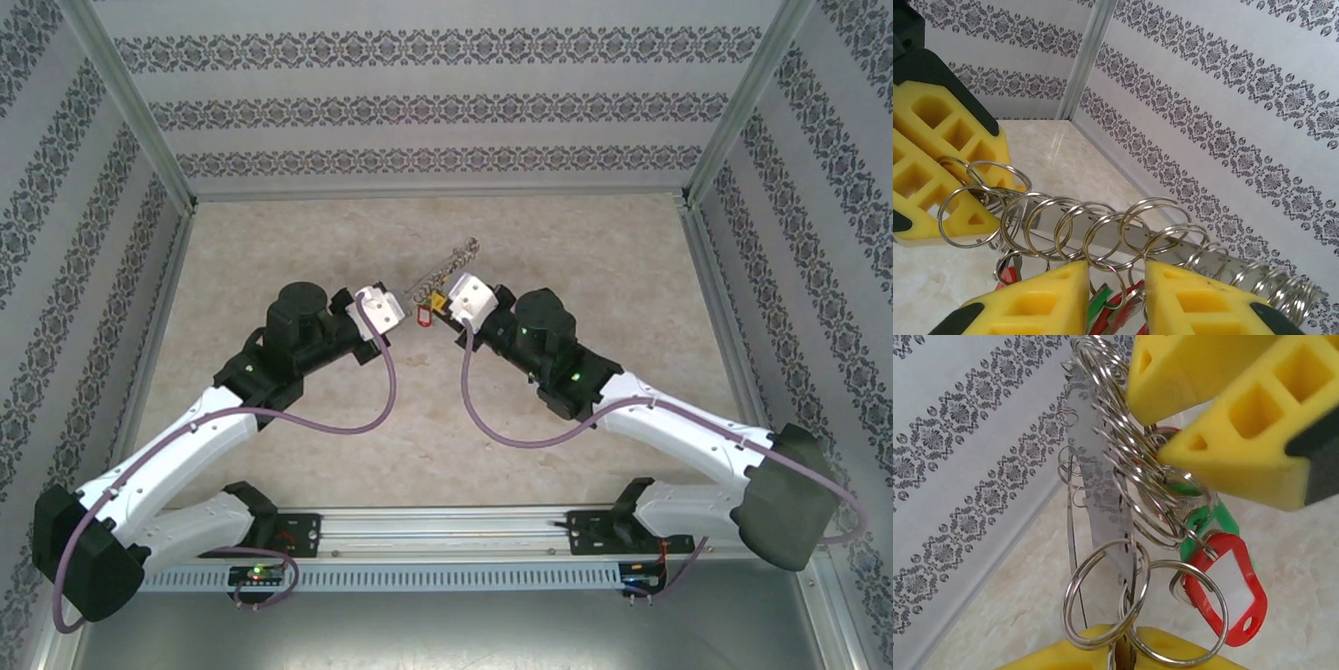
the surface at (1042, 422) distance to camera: 26.4 inches
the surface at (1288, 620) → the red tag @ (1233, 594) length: 10.7 inches
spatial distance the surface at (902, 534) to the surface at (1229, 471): 21.8 inches
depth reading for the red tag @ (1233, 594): 4.0 inches
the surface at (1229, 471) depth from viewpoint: 3.2 inches
